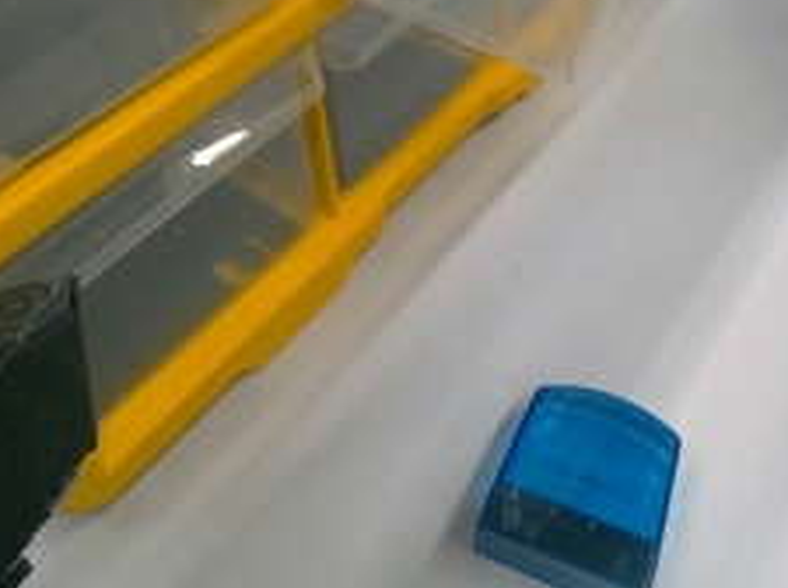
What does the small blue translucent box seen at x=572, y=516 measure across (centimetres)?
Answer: Approximately 4.8 centimetres.
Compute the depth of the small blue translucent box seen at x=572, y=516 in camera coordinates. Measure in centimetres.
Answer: Roughly 22.0 centimetres.
